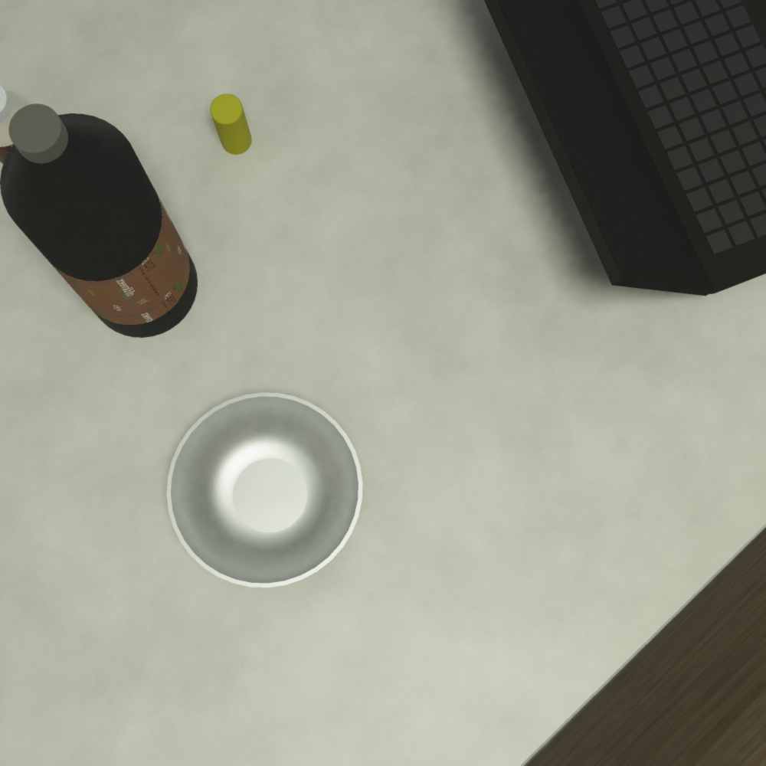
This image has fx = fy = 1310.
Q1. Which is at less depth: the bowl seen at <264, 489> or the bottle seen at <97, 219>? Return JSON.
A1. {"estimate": "bottle"}

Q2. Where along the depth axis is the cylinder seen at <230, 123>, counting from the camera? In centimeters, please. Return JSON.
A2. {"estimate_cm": 101.0}

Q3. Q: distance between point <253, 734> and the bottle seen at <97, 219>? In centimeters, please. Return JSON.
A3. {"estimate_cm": 40.7}

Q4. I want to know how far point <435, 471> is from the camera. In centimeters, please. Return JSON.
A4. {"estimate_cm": 101.1}

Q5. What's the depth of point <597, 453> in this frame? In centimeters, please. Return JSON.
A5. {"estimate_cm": 101.2}

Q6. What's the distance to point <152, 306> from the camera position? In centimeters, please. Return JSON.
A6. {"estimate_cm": 97.2}

